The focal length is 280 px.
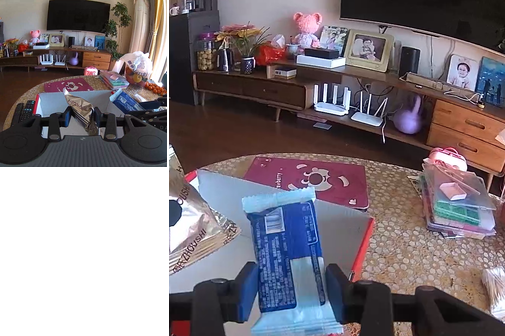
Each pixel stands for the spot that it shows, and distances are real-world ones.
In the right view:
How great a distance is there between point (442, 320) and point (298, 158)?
63.5cm

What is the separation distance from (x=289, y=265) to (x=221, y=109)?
2.48m

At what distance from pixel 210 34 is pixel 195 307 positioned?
2606 mm

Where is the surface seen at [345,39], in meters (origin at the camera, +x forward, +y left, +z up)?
(1.950, -0.088, 0.950)

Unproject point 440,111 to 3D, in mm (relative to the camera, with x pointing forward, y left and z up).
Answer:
(1549, -603, 338)

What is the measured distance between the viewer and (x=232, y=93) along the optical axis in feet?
7.13

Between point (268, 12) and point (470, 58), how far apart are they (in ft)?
5.18

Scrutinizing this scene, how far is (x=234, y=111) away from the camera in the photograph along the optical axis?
91.31 inches

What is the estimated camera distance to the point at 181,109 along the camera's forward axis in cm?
233.9

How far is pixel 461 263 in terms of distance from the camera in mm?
445

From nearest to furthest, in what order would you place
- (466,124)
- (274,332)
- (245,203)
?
(274,332)
(245,203)
(466,124)

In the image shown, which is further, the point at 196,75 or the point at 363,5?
the point at 196,75

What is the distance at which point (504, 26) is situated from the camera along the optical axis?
1.37 metres

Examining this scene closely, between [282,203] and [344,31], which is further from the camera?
[344,31]

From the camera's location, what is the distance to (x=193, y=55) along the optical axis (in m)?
2.18

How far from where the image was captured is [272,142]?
1.87 m

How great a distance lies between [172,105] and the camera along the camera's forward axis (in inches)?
95.86

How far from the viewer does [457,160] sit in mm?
1487

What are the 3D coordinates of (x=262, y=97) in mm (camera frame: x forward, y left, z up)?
(2057, 542, 545)

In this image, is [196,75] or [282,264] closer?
[282,264]

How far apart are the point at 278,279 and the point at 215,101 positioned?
269.7 centimetres

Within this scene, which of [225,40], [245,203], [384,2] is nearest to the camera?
[245,203]

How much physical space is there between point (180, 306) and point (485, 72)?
6.494ft
